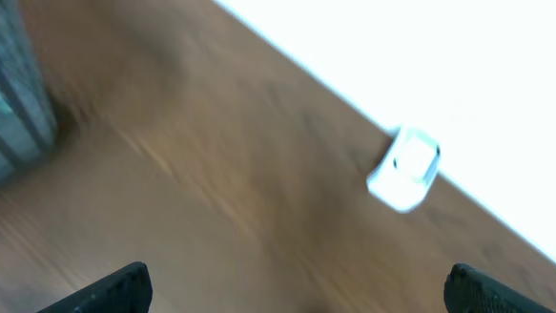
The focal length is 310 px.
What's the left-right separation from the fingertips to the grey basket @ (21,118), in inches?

Best guess: 11.0 inches left.

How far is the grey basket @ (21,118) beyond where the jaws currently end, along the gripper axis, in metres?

Looks like 0.234 metres.

